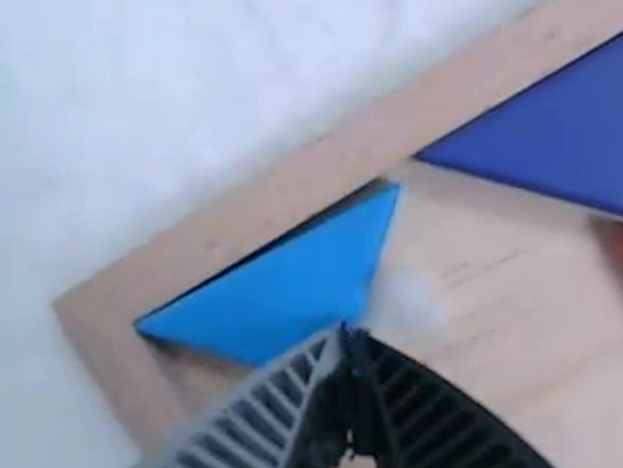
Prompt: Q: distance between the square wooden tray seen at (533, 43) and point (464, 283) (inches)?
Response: 1.5 in

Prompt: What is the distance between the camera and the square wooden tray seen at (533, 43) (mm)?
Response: 110 mm

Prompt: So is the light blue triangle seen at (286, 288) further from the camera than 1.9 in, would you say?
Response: yes

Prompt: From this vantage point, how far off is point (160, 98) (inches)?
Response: 5.0 in

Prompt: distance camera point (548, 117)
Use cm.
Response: 11.1 cm

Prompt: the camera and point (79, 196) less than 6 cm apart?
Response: no

